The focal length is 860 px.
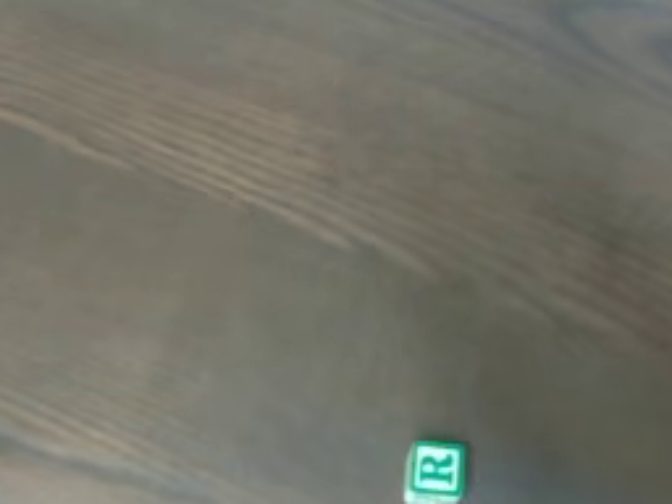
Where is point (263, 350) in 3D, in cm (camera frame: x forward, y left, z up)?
(52.5, 4.4, -6.1)

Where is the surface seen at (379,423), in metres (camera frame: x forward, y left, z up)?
(0.504, -0.026, -0.103)

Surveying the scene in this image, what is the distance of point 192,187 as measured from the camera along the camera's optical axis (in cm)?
57.9

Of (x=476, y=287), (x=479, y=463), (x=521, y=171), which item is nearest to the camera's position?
(x=479, y=463)

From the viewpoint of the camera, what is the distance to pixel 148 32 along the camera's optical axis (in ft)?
2.093

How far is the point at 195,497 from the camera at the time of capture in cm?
48.3

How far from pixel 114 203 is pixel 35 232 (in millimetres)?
53

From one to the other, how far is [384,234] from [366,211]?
0.070ft

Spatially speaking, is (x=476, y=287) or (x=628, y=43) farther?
(x=628, y=43)

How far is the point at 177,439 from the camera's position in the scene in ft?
1.637

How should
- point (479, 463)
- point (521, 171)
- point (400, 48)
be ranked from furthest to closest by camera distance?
point (400, 48)
point (521, 171)
point (479, 463)

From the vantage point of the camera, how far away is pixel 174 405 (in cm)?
50.8

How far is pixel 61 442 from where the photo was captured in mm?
498

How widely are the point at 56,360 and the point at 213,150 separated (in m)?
0.174

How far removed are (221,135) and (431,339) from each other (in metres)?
0.204

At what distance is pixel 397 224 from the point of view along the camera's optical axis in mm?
568

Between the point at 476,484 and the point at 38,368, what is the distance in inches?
10.67

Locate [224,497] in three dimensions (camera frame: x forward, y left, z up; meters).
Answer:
(0.483, 0.064, -0.141)

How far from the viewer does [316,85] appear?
618 mm

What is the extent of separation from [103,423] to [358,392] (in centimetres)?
15.1

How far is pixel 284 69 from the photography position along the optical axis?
62.5cm

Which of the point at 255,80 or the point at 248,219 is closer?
the point at 248,219

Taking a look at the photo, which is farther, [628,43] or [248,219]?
[628,43]
